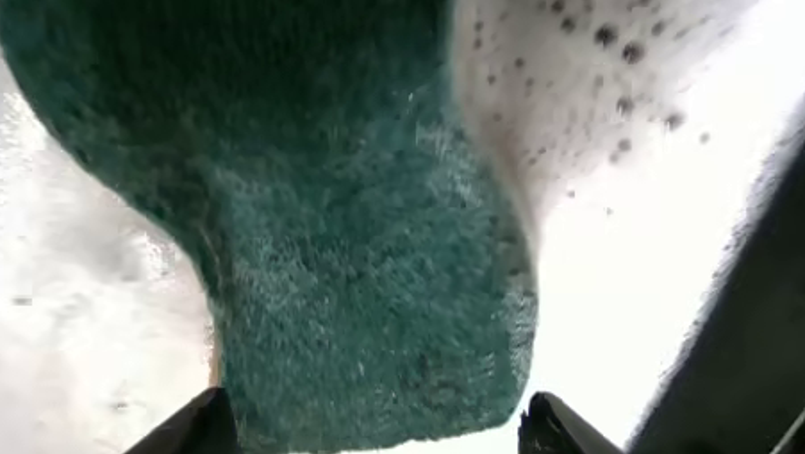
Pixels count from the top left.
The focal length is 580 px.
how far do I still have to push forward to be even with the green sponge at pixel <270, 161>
1.9 cm.
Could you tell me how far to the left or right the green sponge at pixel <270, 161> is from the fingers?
Left: 1.7 cm.
